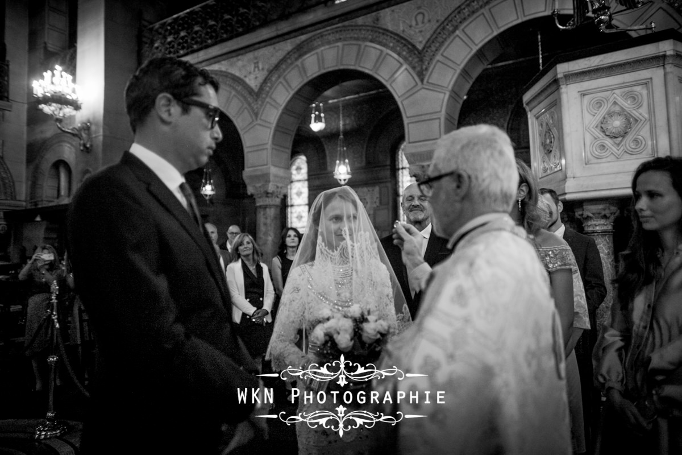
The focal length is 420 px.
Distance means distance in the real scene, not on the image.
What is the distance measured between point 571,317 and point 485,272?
4.40 feet

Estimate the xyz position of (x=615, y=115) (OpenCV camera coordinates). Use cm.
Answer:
(229, -93, 348)

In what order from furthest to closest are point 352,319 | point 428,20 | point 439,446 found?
point 428,20 > point 352,319 > point 439,446

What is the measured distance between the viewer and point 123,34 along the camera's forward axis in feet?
29.0

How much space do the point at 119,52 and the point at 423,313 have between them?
9.89 metres

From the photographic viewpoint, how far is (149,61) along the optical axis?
47.4 inches

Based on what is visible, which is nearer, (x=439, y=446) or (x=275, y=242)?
(x=439, y=446)

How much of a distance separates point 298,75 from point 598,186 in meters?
5.22

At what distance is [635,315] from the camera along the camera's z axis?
6.20 ft

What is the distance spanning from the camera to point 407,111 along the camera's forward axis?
20.4 feet

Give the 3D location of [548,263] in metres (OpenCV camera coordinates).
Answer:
(1.02, 0.18, 2.06)

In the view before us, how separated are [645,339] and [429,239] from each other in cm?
148

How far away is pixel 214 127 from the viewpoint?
1.30m

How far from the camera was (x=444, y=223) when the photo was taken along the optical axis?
3.86 feet

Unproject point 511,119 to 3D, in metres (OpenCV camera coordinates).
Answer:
(3.84, -2.43, 9.45)

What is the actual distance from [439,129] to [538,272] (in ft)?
17.0

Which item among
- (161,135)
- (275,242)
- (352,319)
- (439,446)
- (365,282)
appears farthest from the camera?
(275,242)

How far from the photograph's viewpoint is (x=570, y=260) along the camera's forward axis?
207 cm

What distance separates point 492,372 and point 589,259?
2.73m

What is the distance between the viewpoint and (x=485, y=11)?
5660mm

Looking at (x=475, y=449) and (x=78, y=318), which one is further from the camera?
(x=78, y=318)

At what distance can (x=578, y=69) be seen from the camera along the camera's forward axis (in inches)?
140

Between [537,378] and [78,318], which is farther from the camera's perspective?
[78,318]
